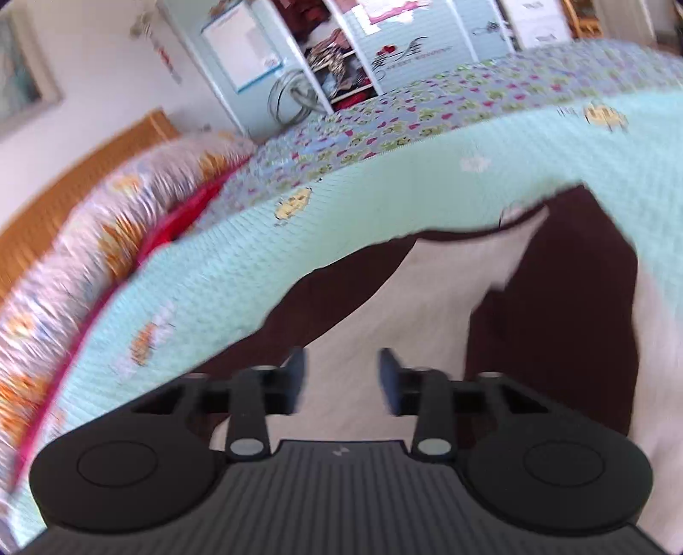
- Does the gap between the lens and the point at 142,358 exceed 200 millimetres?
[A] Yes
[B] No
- A
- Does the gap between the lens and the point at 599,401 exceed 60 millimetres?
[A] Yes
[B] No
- A
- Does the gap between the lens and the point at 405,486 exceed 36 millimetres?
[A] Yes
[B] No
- A
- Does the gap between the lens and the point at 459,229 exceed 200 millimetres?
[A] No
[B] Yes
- B
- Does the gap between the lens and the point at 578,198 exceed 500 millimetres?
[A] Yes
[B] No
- B
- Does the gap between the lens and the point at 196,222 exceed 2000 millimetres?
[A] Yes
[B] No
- B
